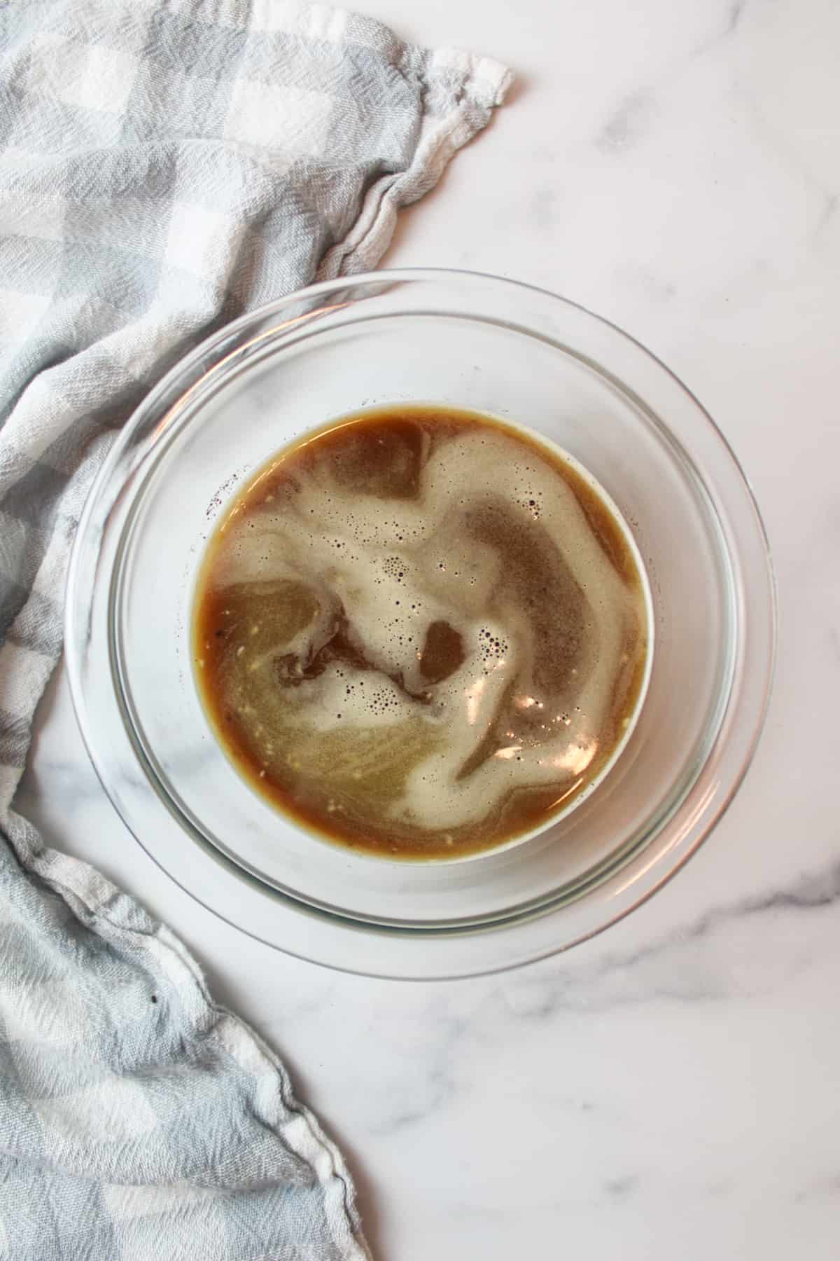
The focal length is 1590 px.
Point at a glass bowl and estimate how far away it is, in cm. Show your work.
Position in the image: (458, 372)
Endpoints: (71, 624), (771, 609)
Apparent span = √((771 - 71)² + (624 - 609)²) = 700 px
Actual span ≈ 22.3 cm
Depth = focal length · actual span / apparent span = 1590 · 22.3 / 700 = 50.7 cm
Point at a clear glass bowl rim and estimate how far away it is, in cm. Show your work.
Position in the image: (620, 879)
Endpoints: (126, 425), (705, 834)
Apparent span = √((705 - 126)² + (834 - 425)²) = 709 px
Actual span ≈ 22.3 cm
Depth = focal length · actual span / apparent span = 1590 · 22.3 / 709 = 50.0 cm
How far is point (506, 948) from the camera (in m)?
0.50
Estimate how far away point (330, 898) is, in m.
0.51
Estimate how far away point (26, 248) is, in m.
0.52
